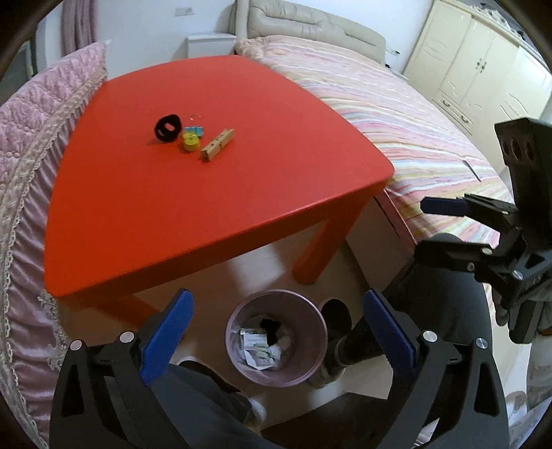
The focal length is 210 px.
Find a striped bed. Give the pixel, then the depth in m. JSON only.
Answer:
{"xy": [396, 114], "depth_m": 0.668}

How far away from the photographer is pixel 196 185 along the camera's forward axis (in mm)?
211

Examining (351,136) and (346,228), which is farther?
(346,228)

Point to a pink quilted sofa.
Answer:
[31, 145]

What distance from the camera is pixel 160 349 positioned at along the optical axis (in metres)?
0.07

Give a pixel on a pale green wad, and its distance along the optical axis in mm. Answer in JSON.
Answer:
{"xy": [272, 350], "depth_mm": 507}

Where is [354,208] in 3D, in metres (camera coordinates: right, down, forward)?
(0.144, -0.049, 0.384)

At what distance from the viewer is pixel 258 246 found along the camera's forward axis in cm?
22.8

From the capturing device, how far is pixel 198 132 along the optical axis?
249 mm

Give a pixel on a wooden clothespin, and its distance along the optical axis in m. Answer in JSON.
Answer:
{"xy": [217, 144], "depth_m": 0.234}

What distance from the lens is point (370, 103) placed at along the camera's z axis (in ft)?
2.11

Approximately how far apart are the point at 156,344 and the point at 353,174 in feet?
0.93

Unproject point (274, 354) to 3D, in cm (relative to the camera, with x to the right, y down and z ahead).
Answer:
(-1.1, 32.0, 50.1)

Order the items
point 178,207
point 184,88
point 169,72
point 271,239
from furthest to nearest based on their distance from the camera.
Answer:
point 169,72 > point 184,88 > point 271,239 > point 178,207

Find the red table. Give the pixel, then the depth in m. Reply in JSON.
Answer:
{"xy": [214, 193], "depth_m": 0.209}

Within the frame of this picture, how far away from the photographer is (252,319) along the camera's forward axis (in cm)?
55.7

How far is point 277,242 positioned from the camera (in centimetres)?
73.6

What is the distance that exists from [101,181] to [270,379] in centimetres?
49.5

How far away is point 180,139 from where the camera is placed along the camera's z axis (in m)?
0.25

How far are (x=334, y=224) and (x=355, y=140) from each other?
18.7cm

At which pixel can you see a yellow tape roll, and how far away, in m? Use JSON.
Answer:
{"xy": [190, 141], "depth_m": 0.231}

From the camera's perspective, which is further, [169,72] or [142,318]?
[169,72]

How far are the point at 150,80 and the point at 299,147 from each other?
18.37 inches
